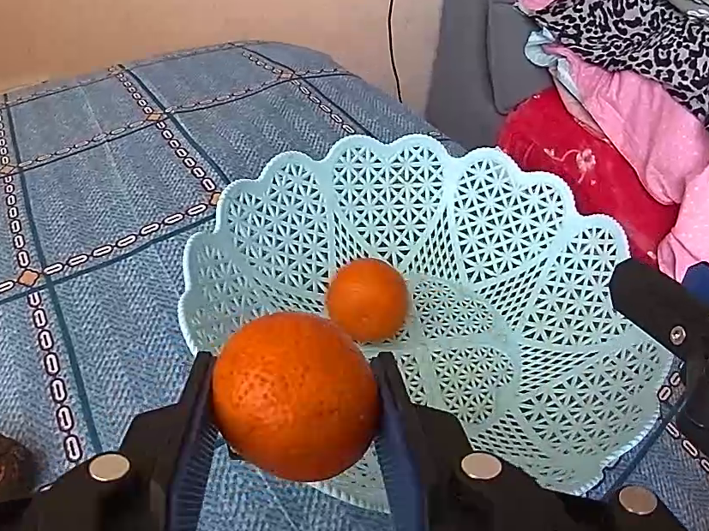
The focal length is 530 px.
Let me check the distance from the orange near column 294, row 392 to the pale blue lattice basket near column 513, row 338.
approx. 19.6 cm
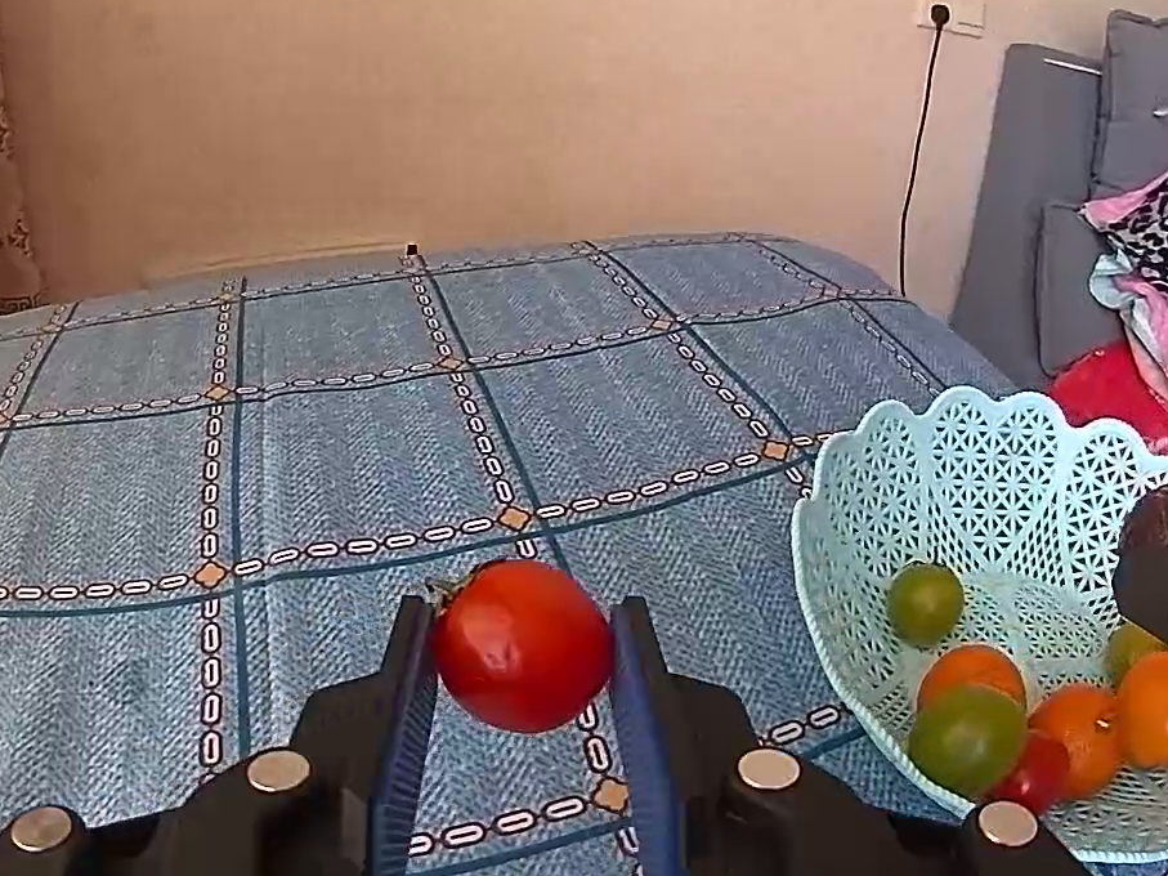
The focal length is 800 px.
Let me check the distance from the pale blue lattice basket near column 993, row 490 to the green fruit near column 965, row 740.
approx. 16.3 cm
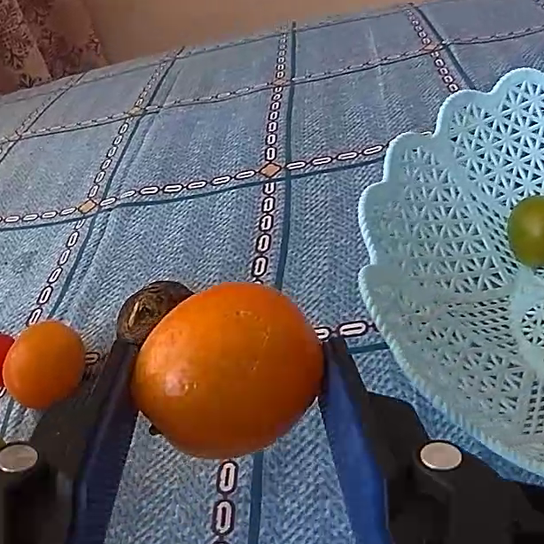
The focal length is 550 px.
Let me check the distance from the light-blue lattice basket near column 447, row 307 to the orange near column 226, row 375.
approx. 12.1 cm
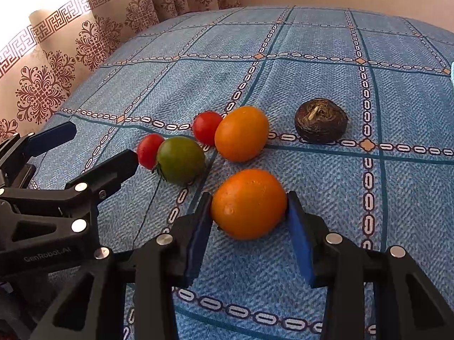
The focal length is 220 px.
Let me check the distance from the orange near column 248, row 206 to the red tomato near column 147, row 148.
approx. 9.7 cm
